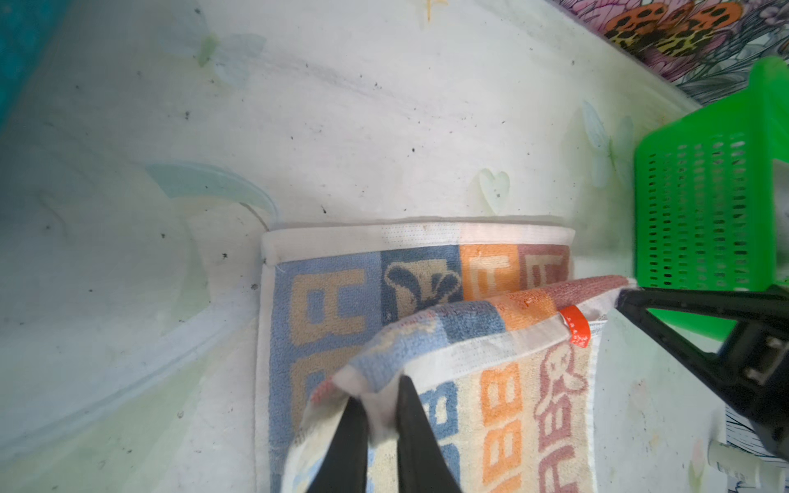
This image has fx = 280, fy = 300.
Which way the green basket @ (705, 209) moves to reach the cloth @ (401, 269), left or right in the image: left.
the cloth @ (401, 269) is the destination; in depth from the camera, the green basket @ (705, 209) goes closer
